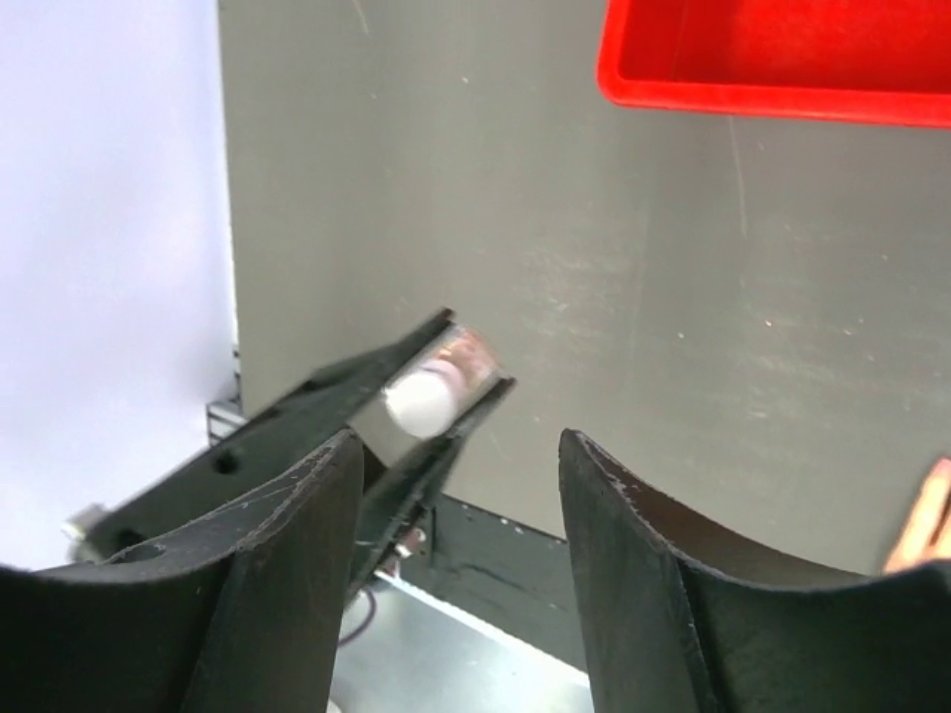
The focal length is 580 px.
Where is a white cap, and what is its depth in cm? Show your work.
Position in the image: (421, 400)
Endpoints: (399, 426), (455, 370)
Size in the image = sqrt((455 - 399)^2 + (426 - 370)^2) = 79 px
Actual size ≈ 2.3 cm
Depth = focal length * actual size / size in the image = 580 * 2.3 / 79 = 16.9 cm
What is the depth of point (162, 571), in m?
0.062
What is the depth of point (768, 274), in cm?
37.3
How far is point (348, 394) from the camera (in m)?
0.180
